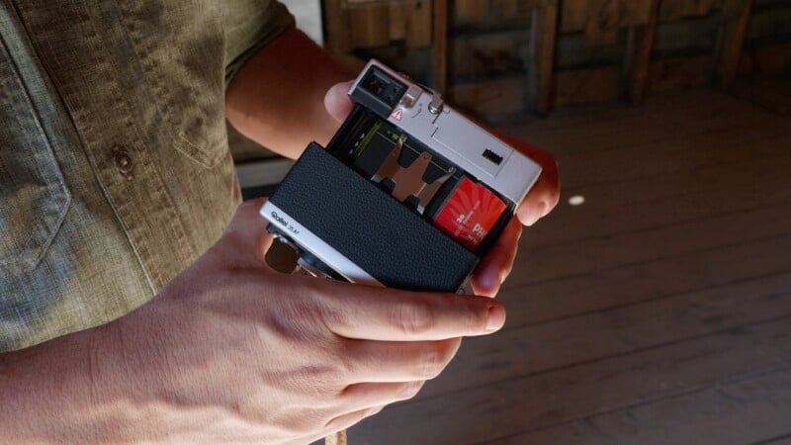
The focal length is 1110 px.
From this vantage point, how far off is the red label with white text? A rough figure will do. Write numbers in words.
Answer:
Forty-nine centimetres
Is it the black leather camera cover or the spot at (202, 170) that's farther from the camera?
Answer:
The spot at (202, 170)
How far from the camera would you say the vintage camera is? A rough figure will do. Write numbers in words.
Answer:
Fifty centimetres
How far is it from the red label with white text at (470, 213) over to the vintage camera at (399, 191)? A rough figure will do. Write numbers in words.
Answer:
Three centimetres
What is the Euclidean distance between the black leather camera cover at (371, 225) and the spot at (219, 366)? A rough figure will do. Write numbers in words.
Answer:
Nine centimetres
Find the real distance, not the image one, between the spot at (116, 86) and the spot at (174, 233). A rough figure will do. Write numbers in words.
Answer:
Eight centimetres
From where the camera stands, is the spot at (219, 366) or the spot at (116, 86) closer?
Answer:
The spot at (219, 366)
